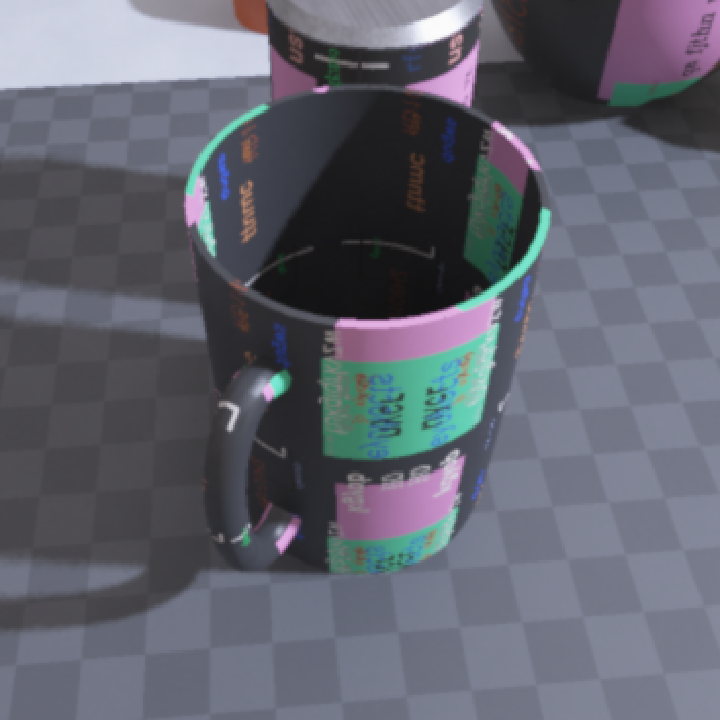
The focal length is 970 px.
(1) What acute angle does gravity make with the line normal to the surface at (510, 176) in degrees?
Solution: 90°
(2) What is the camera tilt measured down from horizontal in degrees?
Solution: 51°
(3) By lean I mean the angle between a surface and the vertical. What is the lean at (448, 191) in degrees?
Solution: 0°
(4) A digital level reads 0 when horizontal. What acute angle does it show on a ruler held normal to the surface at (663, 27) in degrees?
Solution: 7°
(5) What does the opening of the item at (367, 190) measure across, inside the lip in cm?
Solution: 8.3 cm
